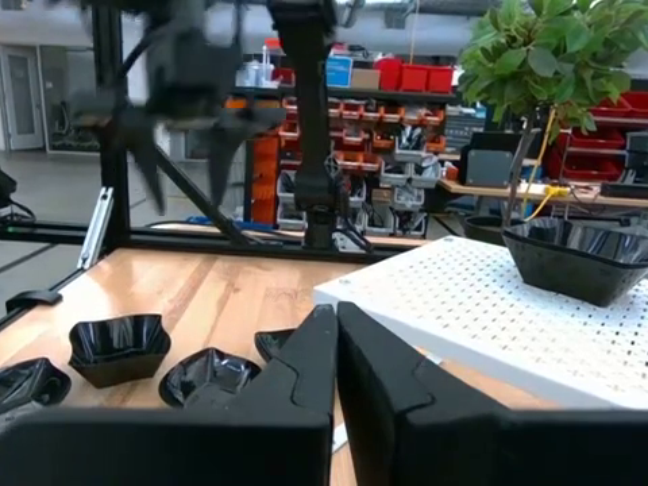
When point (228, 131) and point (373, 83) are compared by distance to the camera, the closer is point (228, 131).
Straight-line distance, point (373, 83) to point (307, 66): 66 inches.
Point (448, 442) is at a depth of 2 inches.
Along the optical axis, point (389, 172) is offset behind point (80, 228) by 62 inches.
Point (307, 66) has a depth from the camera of 25 inches.
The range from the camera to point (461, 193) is 91 inches.
